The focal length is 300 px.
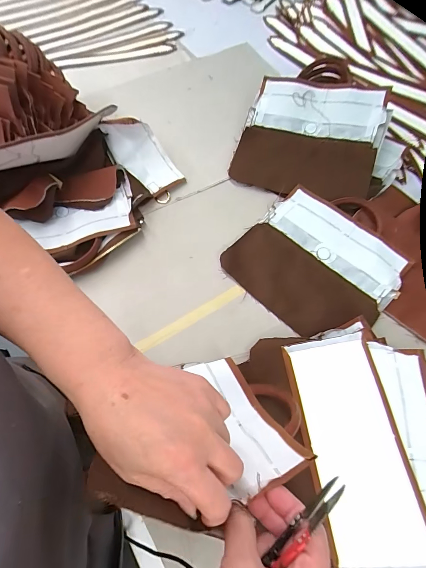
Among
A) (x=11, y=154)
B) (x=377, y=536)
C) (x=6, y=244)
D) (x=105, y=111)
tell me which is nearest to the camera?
(x=6, y=244)

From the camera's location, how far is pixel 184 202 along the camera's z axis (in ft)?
1.840

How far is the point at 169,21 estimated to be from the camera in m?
0.793

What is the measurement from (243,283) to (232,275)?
0.023 metres

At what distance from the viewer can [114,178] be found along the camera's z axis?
1.679 ft

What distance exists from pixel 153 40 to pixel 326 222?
0.659m

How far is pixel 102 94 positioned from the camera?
67.5 centimetres

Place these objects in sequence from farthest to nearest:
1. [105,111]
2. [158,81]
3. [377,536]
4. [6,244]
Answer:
[158,81], [105,111], [377,536], [6,244]

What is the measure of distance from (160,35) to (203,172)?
1.528 feet

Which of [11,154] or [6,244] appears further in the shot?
[11,154]

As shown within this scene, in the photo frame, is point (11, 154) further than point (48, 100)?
No

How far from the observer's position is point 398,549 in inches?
12.44

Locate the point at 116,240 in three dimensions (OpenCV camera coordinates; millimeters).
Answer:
(-161, -73, 500)

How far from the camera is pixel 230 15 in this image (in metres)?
0.809

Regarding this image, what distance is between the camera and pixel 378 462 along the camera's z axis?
0.360m

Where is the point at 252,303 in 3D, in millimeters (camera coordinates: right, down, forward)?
(64, 31, 479)

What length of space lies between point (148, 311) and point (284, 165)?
36.7cm

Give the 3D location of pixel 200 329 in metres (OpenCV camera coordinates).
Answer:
(-0.019, 0.070, 0.458)

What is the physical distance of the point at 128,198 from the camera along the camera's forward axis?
53.0 cm

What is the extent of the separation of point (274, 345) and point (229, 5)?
94.5cm

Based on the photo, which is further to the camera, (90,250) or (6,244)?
(90,250)

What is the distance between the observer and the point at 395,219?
1.720 feet

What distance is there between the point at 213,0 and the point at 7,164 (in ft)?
2.569
